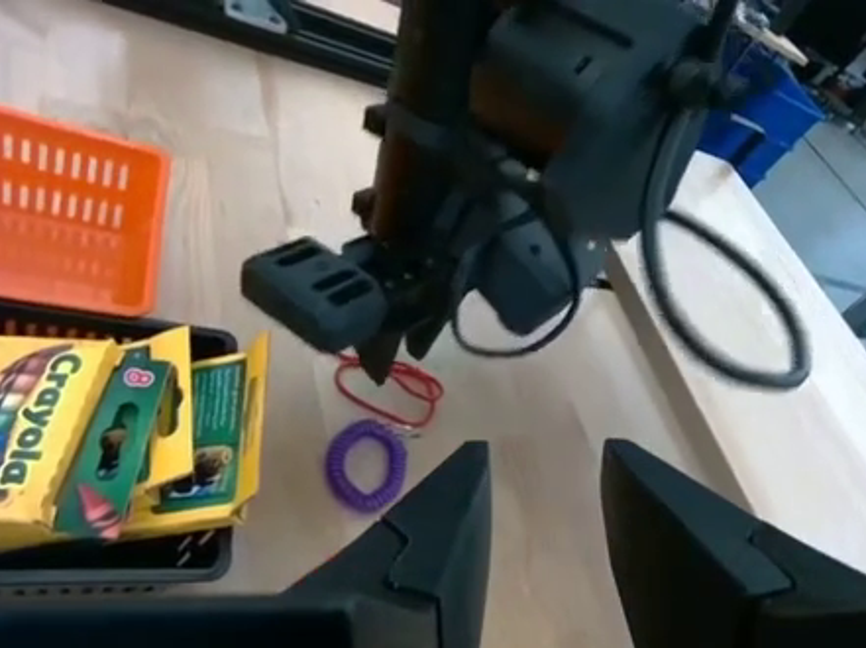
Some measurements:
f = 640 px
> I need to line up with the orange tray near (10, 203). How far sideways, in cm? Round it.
25 to the left
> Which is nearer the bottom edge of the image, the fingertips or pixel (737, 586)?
pixel (737, 586)
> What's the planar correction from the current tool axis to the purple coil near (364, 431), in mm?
76 to the left, 107 down
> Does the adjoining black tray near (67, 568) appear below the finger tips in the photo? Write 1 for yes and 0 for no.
1
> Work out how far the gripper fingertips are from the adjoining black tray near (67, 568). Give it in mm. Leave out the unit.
197
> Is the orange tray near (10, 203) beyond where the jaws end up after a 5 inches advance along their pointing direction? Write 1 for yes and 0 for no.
1
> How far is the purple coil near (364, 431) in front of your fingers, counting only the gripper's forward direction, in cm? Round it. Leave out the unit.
22
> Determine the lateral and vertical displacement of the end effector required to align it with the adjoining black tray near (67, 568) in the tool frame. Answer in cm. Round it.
15 to the left, 9 down
